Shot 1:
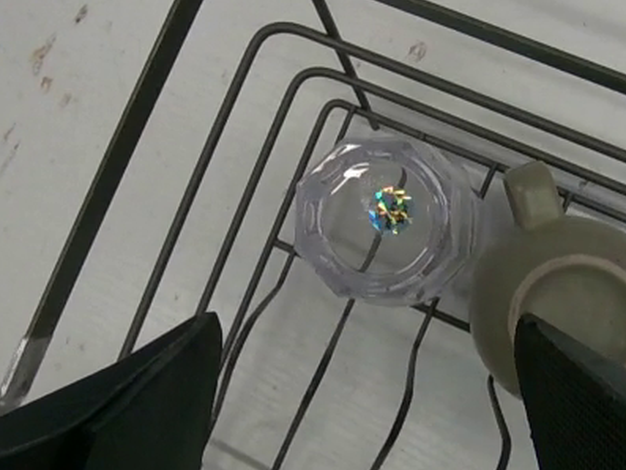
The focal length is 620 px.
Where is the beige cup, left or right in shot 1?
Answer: Right.
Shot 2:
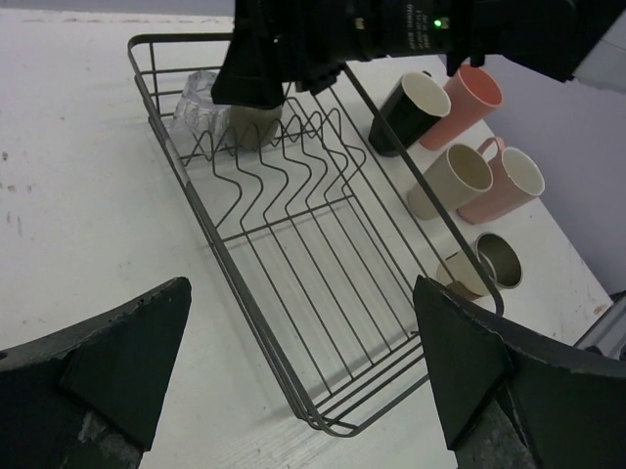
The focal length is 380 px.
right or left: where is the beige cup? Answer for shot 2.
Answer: Right.
